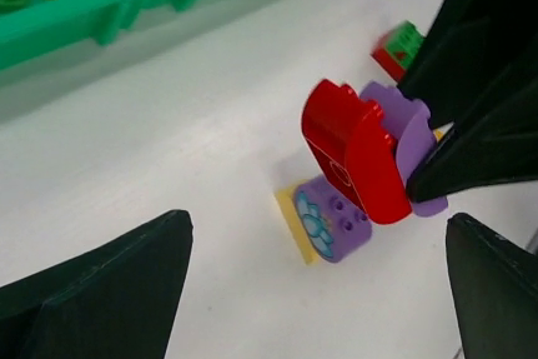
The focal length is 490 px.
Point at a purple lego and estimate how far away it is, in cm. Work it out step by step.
Position in the image: (336, 227)
Opposite edges: (305, 183), (353, 250)
Size in the image = √((353 − 305)² + (250 − 183)²) = 82 px
Real size ≈ 5.9 cm
Distance from the camera = focal length × real size / size in the image = 490 × 5.9 / 82 = 35.3 cm
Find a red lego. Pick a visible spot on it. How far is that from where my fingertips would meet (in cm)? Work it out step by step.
Where the fingertips would meet: pixel (315, 222), depth ≈ 14.9 cm
Red lego: pixel (345, 134), depth ≈ 17.4 cm
Ahead = object depth − fingertip depth = 17.4 − 14.9 = 2.5 cm
Right of the fingertips ≈ 1.0 cm
Down from the fingertips ≈ -2.8 cm
Total distance = √(ahead² + right² + down²) = √(2.5² + 1.0² + (-2.8)²) = 3.9 cm
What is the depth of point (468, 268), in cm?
12.4
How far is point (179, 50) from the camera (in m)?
0.362
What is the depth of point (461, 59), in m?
0.224
